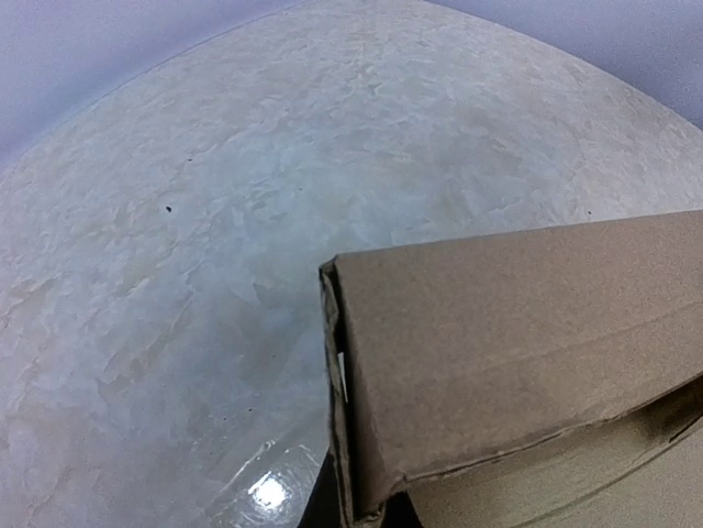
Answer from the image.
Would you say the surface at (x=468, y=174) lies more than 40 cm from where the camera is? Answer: No
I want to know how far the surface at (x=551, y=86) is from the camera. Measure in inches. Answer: 14.7 in
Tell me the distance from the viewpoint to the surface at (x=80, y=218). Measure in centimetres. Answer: 25.0 cm
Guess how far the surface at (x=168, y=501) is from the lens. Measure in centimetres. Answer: 14.8 cm
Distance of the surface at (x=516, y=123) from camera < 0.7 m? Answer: Yes
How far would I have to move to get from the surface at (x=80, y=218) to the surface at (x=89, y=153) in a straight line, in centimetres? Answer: 9.1 cm
